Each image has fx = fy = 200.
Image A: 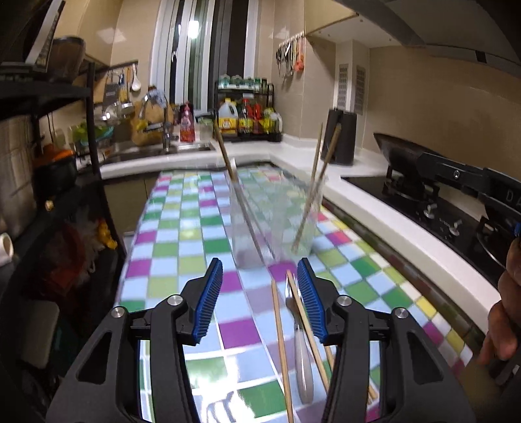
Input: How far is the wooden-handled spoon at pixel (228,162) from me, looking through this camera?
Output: 255 millimeters.
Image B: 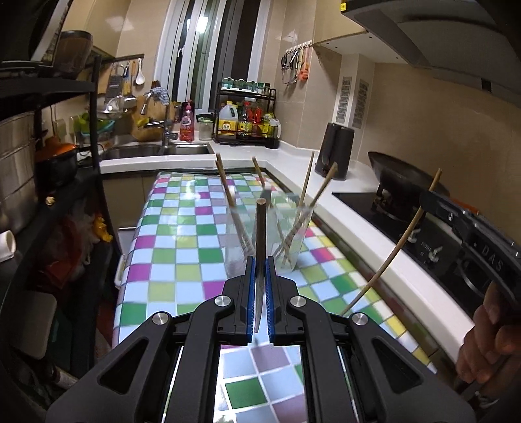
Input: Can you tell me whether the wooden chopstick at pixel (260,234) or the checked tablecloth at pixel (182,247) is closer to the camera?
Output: The wooden chopstick.
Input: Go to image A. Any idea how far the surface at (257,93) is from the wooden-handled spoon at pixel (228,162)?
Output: 1196 millimeters.
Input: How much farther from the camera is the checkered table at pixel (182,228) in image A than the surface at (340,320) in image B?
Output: 346 millimeters.
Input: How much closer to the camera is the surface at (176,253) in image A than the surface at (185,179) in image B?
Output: 381 millimeters.
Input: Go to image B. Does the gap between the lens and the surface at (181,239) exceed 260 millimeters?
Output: Yep.
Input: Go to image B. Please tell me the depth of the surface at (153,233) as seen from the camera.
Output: 426 millimeters.
